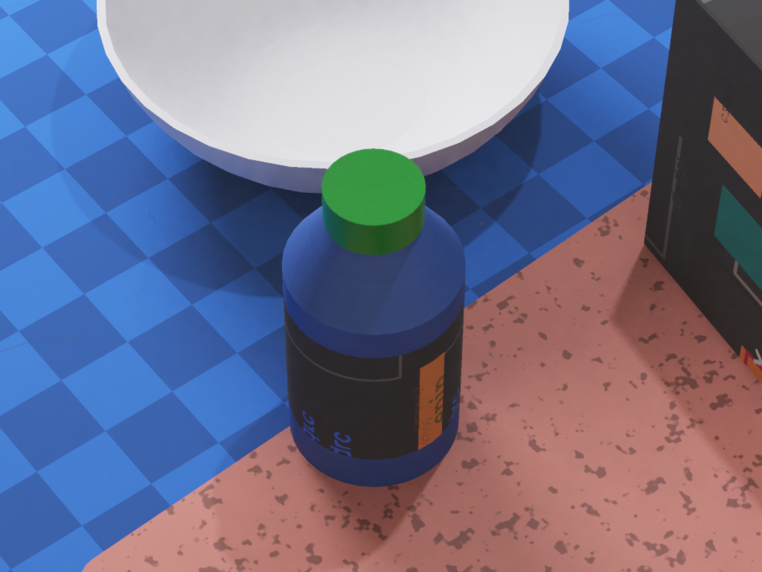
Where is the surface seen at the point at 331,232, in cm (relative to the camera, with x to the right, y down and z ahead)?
(-1.4, -1.6, 68.7)

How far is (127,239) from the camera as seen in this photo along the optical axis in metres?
0.819

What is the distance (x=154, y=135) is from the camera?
851 millimetres

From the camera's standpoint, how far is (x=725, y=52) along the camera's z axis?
713 mm

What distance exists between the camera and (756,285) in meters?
0.754

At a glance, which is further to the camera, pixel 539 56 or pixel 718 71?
pixel 539 56

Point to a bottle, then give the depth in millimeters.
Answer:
[373,325], 692 millimeters

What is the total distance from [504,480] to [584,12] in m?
0.218

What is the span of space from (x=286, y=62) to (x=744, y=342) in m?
0.205

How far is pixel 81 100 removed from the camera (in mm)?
862

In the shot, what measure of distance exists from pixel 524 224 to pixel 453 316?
0.403 ft

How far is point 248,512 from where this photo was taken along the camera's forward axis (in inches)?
29.37

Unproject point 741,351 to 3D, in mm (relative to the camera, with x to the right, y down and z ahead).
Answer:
(119, 21, 781)

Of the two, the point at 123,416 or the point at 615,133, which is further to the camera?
the point at 615,133

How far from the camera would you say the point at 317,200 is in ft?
2.726

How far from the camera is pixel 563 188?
0.835 meters

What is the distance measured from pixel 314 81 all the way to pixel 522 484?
18.9cm
